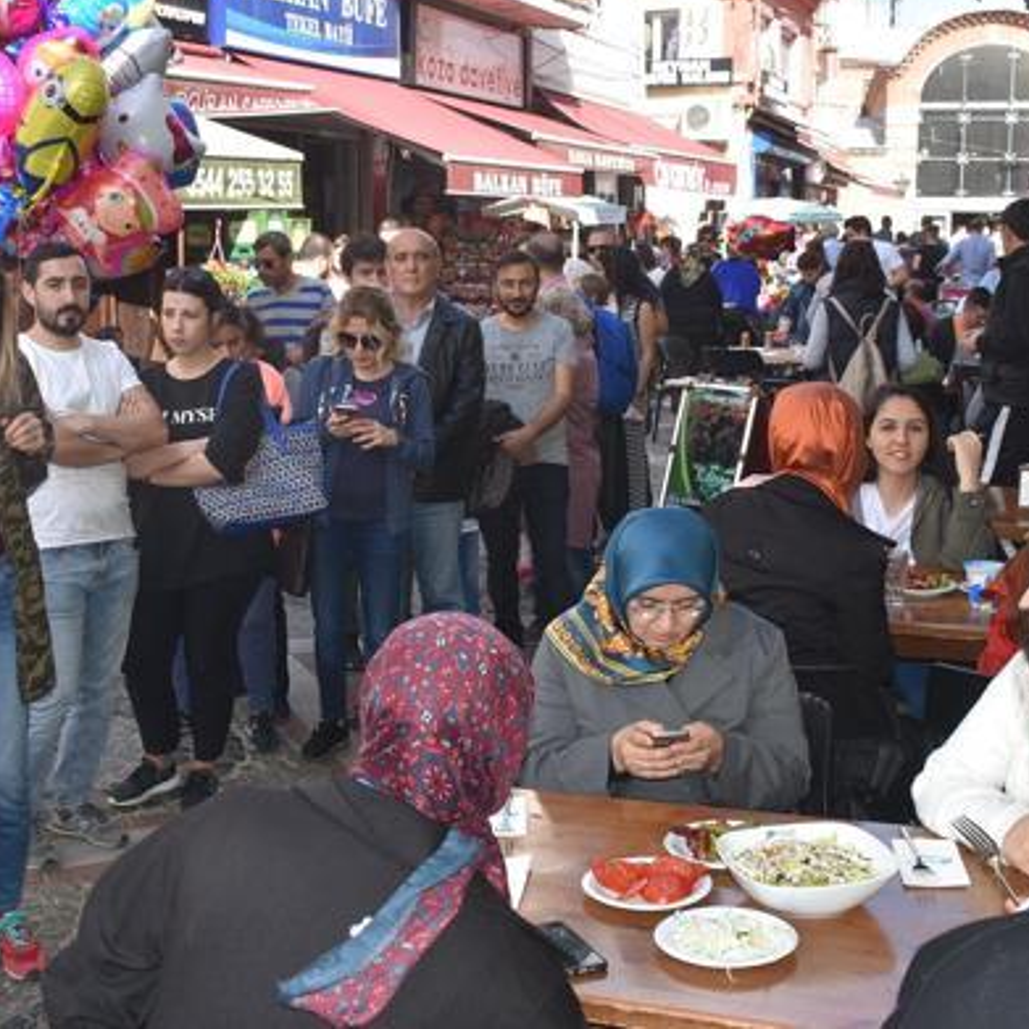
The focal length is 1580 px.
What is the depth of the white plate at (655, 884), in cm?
274.2
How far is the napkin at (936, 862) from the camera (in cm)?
289.5
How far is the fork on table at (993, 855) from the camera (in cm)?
298.0
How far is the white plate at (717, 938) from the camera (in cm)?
258.0
